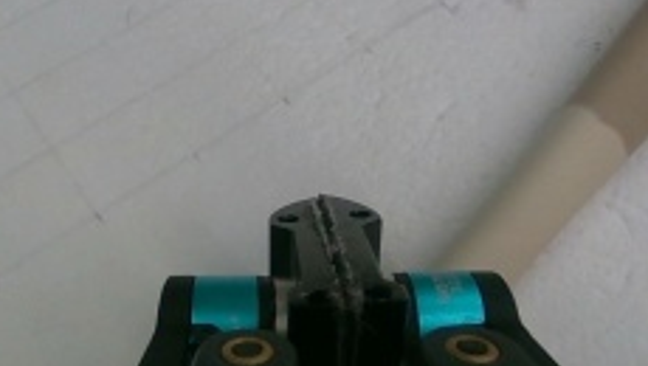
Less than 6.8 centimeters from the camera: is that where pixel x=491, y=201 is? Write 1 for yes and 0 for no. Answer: 0
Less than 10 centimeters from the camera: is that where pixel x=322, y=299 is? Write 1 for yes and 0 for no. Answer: 1
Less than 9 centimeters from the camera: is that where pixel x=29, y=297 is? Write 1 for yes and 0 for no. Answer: 0
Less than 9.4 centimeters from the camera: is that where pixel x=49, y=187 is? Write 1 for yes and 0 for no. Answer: 0
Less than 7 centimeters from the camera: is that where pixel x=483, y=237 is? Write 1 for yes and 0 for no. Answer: 0
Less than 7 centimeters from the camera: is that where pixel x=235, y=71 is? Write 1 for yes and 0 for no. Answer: 0
